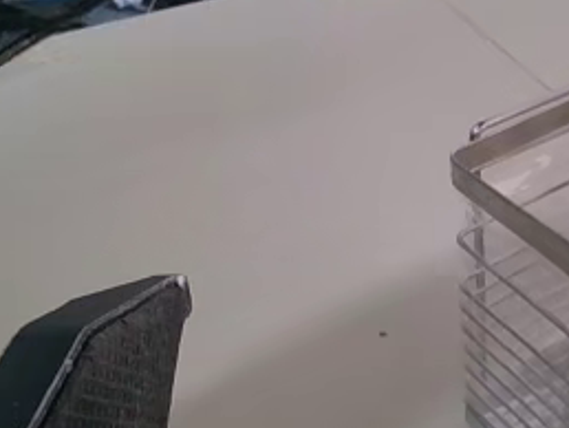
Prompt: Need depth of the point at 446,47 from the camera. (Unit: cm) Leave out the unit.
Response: 63.2

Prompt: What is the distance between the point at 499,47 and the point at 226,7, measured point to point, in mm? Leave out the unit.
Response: 240

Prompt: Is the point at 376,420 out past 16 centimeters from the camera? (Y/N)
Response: Y

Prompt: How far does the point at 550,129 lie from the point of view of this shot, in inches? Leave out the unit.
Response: 11.3

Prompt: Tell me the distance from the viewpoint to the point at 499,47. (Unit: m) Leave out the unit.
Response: 0.622

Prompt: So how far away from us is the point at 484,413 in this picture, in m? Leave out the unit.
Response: 0.353

